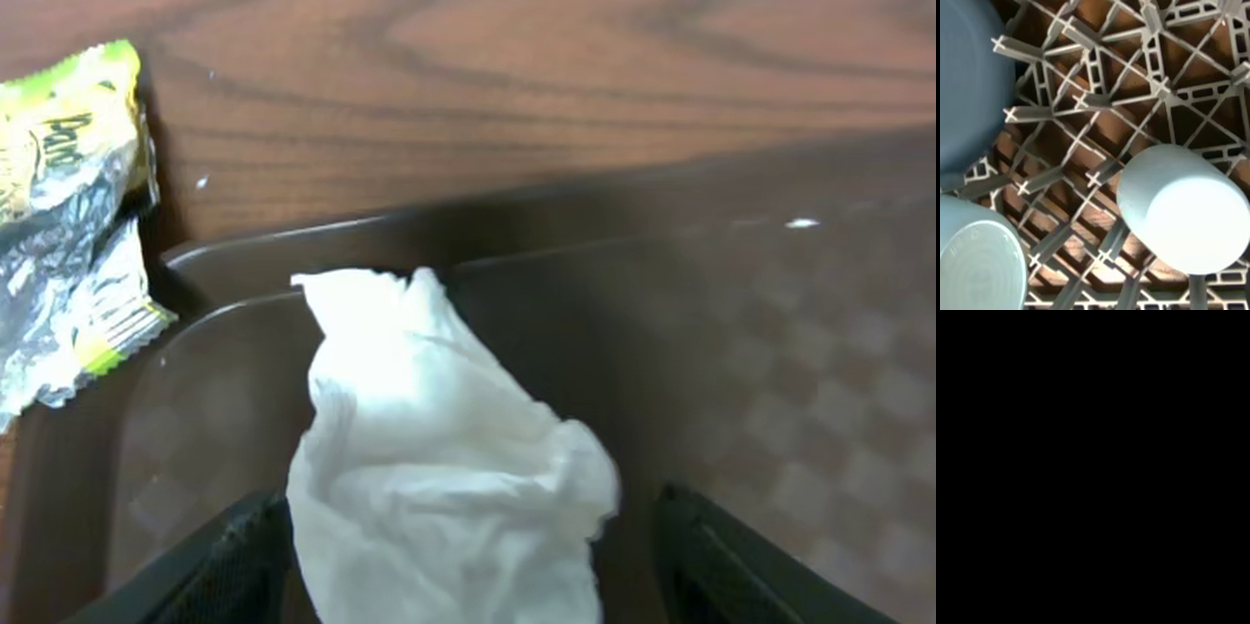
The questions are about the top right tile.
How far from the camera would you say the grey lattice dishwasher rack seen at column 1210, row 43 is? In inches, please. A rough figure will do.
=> approximately 12 inches
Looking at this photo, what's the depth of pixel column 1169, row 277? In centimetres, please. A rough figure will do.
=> approximately 35 centimetres
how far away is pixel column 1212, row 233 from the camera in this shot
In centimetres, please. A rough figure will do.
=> approximately 22 centimetres
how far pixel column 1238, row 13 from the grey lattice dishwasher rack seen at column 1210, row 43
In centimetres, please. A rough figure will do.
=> approximately 3 centimetres
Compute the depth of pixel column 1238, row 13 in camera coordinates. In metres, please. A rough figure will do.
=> approximately 0.30 metres
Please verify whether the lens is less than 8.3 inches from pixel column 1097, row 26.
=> no
